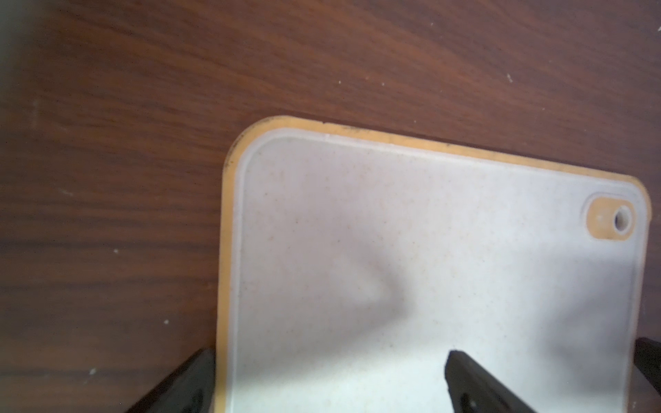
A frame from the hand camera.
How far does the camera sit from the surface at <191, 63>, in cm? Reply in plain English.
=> The surface at <191, 63> sits 9.1 centimetres from the camera.
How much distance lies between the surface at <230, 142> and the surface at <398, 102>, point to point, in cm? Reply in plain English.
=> The 3D distance between the surface at <230, 142> and the surface at <398, 102> comes to 8.0 centimetres.
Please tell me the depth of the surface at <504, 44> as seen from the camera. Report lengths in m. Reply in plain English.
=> Measured from the camera, the surface at <504, 44> is 0.127 metres away.
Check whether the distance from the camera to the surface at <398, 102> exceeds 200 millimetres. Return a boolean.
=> false
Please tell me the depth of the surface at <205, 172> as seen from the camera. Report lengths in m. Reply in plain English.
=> The distance between the lens and the surface at <205, 172> is 0.093 metres.
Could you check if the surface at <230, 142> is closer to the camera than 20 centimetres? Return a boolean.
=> true
